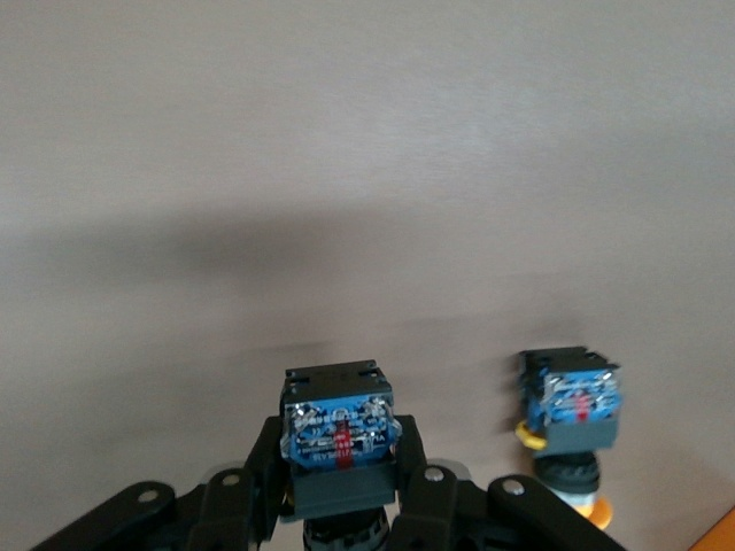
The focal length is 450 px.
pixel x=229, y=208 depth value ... 0.183 metres.
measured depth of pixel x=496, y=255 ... 0.196 metres.
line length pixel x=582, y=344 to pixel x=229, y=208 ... 0.171 metres.
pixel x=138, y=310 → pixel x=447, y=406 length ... 0.144 metres.
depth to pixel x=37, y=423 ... 0.195 metres.
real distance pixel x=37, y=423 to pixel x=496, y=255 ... 0.216 metres.
